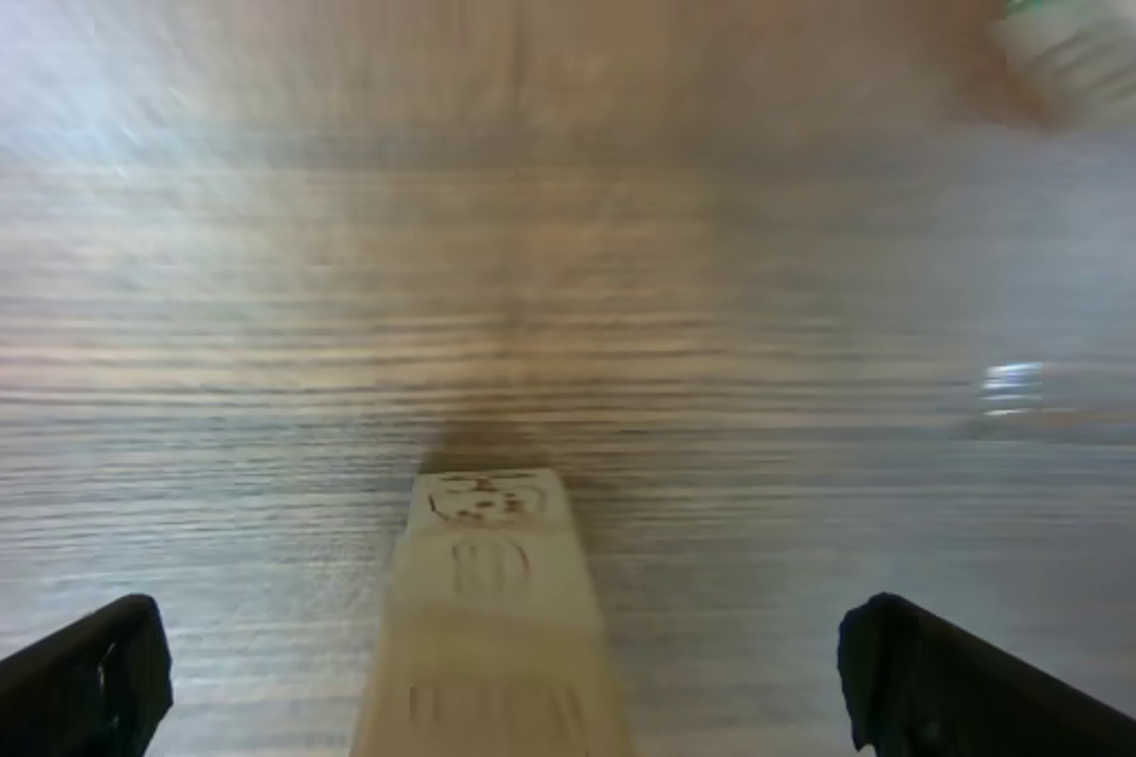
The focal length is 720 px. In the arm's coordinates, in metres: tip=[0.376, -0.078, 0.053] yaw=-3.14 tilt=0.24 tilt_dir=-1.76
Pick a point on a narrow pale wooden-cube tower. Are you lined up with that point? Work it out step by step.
Narrow pale wooden-cube tower: pixel (490, 622)
Where the gripper would land: (509, 633)
Gap right in the image ≈ -0.003 m
Gap up in the image ≈ -0.001 m
Image right, in the arm's axes = (cos(yaw), sin(yaw)) = (cos(-3.14), sin(-3.14)) = (-1.000, -0.002)
Image up, in the arm's axes = (-sin(yaw), cos(yaw)) = (0.002, -1.000)
Move = gap right * image right + gap up * image up = -0.003 * (-1.000, -0.002) + (-0.001) * (0.002, -1.000) = (0.003, 0.001) m
Goal = tip + move = (0.376, -0.078) + (0.003, 0.001) = (0.379, -0.077) m
Distance to move = sqrt(0.003^2 + 0.001^2) = 0.003 m
Lined up (within 0.02 m)? 0.003 < 0.02, so yes
